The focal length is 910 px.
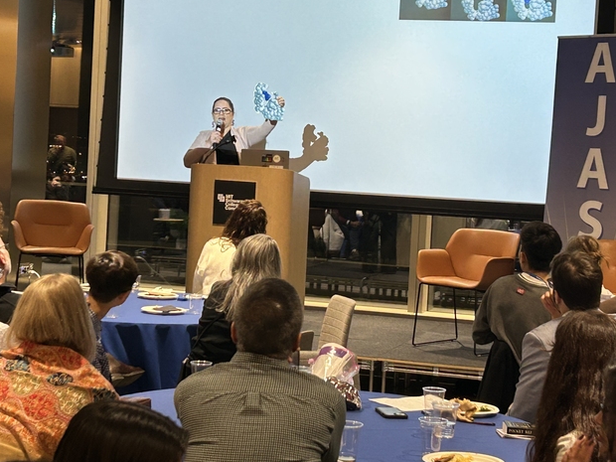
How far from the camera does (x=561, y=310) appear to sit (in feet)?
11.6

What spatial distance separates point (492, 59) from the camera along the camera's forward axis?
8051mm

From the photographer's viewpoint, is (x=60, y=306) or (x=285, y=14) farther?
(x=285, y=14)

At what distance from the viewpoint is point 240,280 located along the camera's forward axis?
4088 mm

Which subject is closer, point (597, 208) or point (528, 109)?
point (597, 208)

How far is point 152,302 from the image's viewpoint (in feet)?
18.5

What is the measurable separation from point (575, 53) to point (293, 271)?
2.71 metres

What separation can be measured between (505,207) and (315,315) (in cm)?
217

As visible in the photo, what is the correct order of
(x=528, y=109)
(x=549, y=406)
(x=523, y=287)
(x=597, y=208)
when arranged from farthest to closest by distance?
(x=528, y=109) > (x=597, y=208) > (x=523, y=287) > (x=549, y=406)

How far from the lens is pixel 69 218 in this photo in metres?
8.61

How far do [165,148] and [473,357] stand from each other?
3.52 metres

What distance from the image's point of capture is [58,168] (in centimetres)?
1027

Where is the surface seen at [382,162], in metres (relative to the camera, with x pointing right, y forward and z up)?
(0.68, 8.30, 0.63)

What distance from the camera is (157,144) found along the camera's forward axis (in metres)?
8.69

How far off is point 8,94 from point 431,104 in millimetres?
4240

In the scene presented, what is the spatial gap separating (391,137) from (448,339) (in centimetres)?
189

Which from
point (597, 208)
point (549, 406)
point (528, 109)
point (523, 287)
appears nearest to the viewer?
point (549, 406)

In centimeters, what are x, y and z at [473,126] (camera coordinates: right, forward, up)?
(148, 812, 94)

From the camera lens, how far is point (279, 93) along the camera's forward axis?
8.40 metres

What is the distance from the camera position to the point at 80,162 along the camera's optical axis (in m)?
10.1

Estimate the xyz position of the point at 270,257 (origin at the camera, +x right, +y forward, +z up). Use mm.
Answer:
(-172, 4178, -124)

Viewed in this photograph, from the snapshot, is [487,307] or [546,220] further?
[546,220]

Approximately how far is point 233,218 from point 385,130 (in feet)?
10.2
